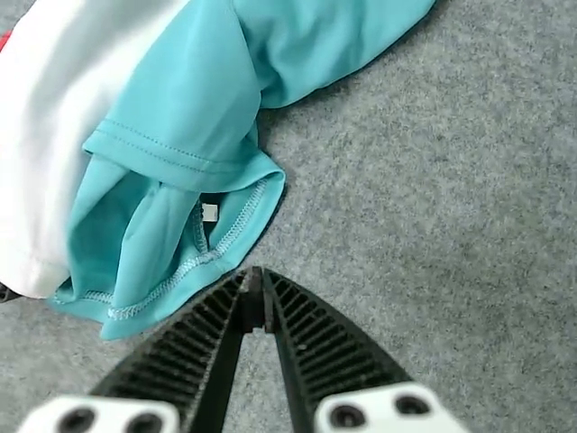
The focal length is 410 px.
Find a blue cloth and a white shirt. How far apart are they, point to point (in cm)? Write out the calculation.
Blue cloth: pixel (175, 142), depth ≈ 19.7 cm
White shirt: pixel (70, 54), depth ≈ 20.6 cm
Gap in the image plane ≈ 7.0 cm
Depth gap = 20.6 - 19.7 = 0.9 cm
Distance = √(gap in the image plane² + depth gap²) = √(7.0² + 0.9²) = 7.1 cm
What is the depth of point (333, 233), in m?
0.245
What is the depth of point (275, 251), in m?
0.247
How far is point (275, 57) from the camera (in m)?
0.218
